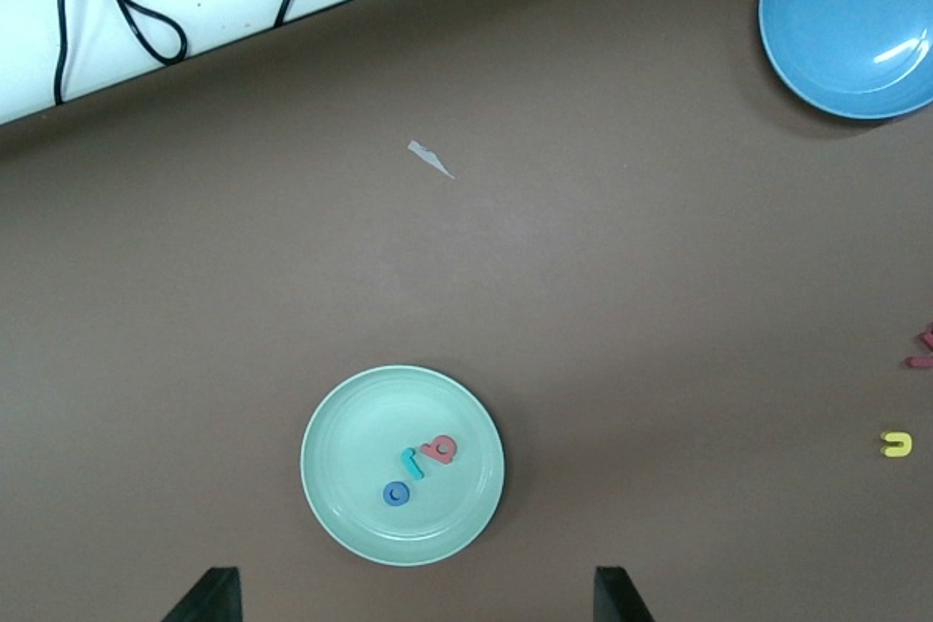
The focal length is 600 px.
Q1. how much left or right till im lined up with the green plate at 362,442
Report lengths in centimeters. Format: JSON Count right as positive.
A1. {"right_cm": -8.5}

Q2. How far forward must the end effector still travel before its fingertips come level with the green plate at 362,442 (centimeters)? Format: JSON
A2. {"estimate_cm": 42.7}

